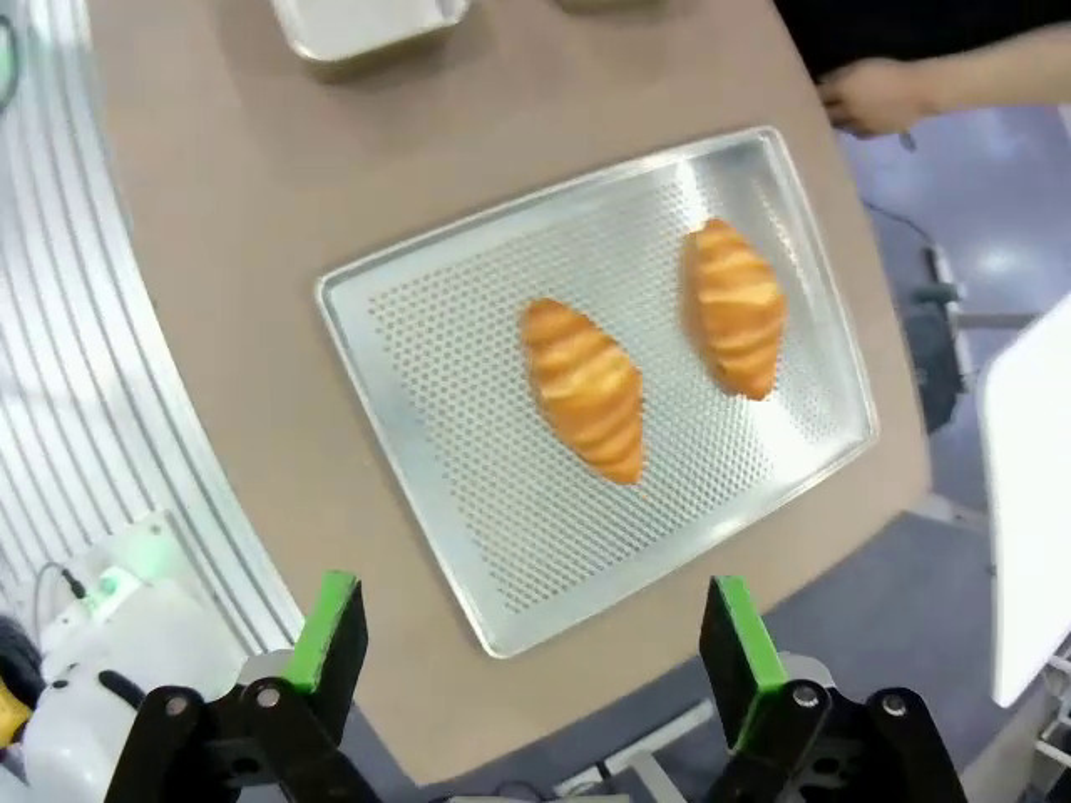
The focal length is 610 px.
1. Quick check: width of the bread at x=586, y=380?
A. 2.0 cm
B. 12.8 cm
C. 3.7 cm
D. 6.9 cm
D
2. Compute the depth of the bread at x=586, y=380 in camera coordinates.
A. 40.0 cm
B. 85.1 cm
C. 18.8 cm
A
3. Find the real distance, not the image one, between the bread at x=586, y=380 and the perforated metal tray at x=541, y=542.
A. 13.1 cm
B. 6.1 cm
A
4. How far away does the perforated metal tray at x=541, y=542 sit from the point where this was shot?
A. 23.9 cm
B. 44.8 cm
B
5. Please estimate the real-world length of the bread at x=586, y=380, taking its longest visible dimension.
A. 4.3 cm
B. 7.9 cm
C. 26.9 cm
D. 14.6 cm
D
